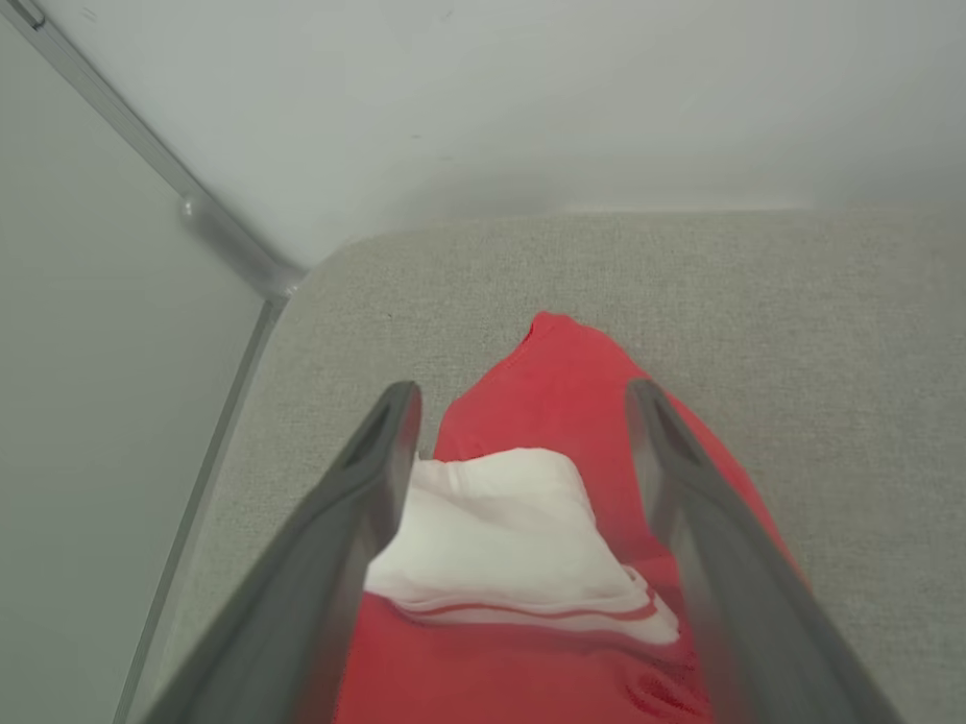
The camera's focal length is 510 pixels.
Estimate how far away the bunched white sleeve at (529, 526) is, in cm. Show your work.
True size ≈ 6.2 cm
Endpoints: (520, 625), (538, 447)
Size in the image = sqrt((538 - 520)^2 + (625 - 447)^2) = 179 px
Depth = focal length * true size / size in the image = 510 * 6.2 / 179 = 17.7 cm
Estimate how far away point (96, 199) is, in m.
0.453
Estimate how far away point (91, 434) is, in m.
0.456
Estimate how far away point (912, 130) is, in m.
0.409
